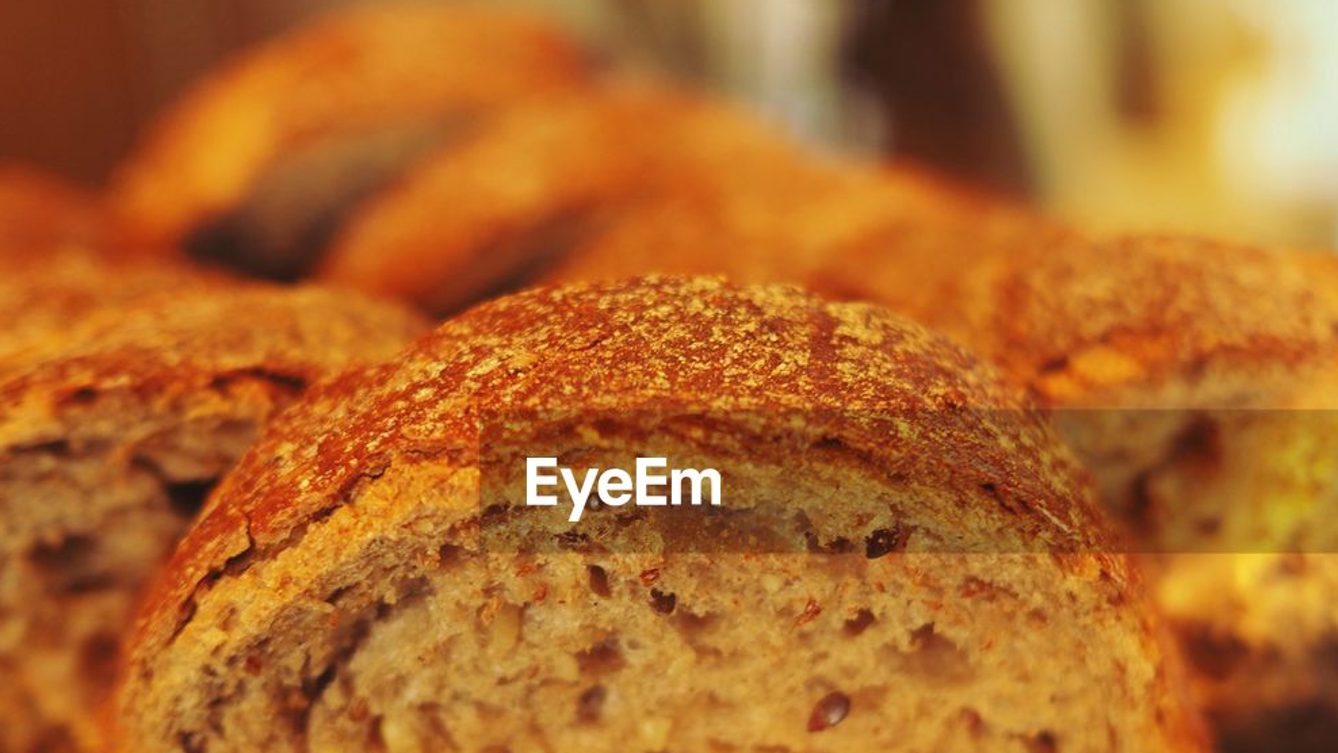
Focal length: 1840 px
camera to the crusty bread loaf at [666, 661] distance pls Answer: 16.7 cm.
